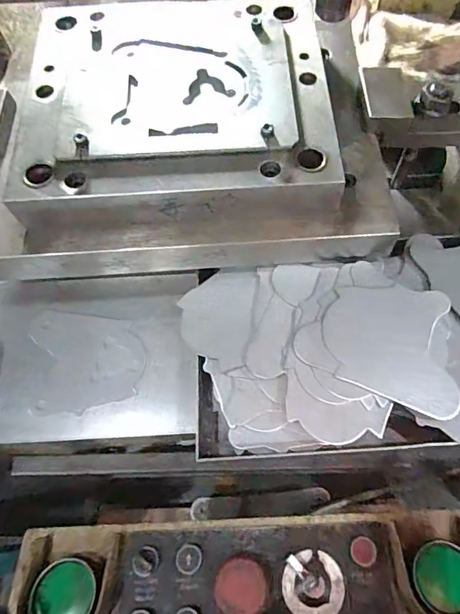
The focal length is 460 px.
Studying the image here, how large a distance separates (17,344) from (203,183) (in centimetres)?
33.1

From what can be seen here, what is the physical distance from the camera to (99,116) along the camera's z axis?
0.465 m

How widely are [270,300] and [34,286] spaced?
0.325 metres

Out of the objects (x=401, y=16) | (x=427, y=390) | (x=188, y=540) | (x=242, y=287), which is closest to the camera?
(x=427, y=390)

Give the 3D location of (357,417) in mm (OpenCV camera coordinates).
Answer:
(127, 109, 459)

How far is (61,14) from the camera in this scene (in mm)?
545

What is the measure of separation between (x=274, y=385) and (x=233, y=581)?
23.4 cm

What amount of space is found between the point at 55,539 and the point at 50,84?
1.735 feet

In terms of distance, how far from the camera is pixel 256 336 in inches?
19.45

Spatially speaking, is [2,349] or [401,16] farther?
[401,16]

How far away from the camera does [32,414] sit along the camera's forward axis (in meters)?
0.570

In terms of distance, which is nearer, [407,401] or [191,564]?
[407,401]

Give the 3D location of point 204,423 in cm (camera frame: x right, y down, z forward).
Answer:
(-2.8, 13.1, 53.4)

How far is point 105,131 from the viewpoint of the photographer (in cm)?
45.9

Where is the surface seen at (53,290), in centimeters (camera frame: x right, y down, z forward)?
(-23.1, -2.3, 62.4)

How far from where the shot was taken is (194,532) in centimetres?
57.9

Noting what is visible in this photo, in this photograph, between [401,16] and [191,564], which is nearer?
[191,564]

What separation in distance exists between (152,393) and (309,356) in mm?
207

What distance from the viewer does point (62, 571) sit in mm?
551

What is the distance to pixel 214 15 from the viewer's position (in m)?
0.529

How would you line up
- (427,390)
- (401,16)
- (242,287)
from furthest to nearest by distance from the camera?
(401,16) → (242,287) → (427,390)

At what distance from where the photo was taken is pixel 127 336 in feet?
1.968

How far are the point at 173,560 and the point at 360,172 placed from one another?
497 millimetres
